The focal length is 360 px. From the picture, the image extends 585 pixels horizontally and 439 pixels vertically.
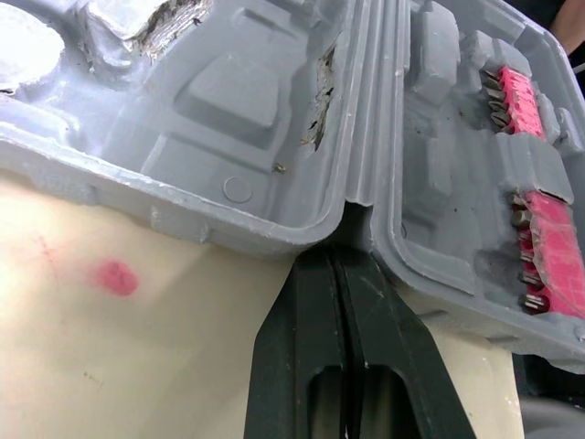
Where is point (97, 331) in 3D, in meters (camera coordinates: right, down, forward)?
(-0.045, 0.025, 0.080)

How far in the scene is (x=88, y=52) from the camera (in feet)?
0.307

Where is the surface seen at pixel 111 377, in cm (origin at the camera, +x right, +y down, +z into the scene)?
(-4.0, 3.4, 7.7)

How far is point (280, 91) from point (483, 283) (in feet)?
0.288

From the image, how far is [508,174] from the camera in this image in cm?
13.1

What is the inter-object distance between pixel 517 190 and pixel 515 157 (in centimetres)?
1.6

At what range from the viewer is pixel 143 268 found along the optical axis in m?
0.089

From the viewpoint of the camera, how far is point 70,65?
93 millimetres

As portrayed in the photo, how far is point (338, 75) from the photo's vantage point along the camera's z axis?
0.111 metres

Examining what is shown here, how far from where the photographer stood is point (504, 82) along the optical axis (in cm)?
16.8

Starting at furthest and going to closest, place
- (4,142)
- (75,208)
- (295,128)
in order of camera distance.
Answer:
(295,128), (75,208), (4,142)

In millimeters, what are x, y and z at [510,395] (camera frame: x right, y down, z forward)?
(68, 55, 112)

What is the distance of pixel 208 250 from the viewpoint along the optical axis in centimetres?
9.6

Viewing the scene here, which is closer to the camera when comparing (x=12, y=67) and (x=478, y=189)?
(x=12, y=67)

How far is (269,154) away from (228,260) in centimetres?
3.4

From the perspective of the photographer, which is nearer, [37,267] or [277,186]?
[37,267]

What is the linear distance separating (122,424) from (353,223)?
0.067 m

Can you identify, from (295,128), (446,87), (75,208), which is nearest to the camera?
(75,208)

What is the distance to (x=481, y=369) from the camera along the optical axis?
0.374 feet

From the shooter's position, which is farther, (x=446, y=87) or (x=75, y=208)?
(x=446, y=87)

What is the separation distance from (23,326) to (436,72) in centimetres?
15.6

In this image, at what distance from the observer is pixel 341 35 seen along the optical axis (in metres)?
0.125

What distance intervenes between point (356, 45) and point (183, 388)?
11.0cm
